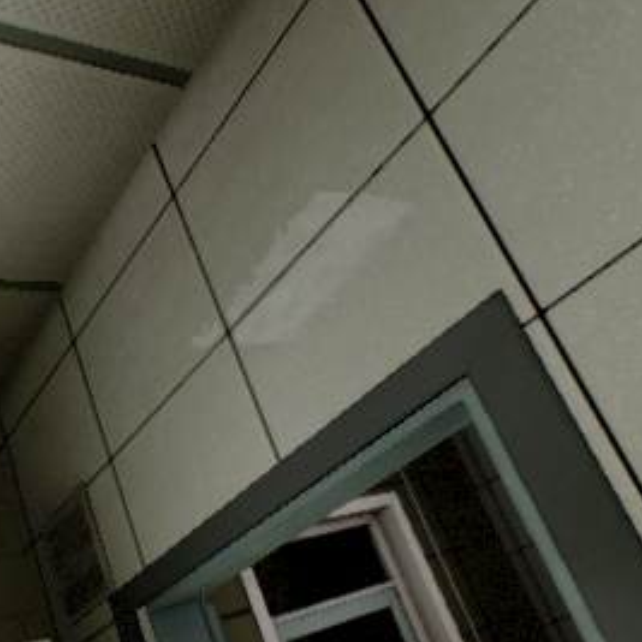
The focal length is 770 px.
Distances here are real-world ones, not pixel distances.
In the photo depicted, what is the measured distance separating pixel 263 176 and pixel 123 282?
0.76 m

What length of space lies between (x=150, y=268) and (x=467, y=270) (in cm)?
119

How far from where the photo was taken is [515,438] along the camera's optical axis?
1.47 m

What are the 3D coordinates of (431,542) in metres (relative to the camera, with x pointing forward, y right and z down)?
(4.74, 0.68, 1.40)

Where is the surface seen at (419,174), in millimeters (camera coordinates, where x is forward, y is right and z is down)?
(1667, 199, -298)

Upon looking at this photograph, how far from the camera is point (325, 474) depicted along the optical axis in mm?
1846

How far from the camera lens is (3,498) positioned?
325 cm

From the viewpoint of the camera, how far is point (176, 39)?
6.96ft

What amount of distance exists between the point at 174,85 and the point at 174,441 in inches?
41.1

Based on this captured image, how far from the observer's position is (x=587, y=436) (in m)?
1.38

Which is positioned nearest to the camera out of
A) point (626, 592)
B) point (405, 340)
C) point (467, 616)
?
point (626, 592)

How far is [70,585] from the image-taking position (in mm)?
2814

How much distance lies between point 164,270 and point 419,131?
3.31ft

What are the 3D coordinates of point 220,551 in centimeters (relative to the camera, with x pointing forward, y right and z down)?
(216, -30, 68)

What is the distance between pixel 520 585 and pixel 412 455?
363 centimetres

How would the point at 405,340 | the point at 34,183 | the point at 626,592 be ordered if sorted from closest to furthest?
the point at 626,592
the point at 405,340
the point at 34,183

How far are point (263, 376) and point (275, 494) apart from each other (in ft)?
1.02

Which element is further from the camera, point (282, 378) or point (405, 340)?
point (282, 378)

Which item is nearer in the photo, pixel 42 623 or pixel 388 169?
pixel 388 169

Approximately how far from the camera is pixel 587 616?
1.38 metres

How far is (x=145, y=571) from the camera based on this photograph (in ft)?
7.95

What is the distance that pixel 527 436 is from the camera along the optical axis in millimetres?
1452

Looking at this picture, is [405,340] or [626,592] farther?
[405,340]
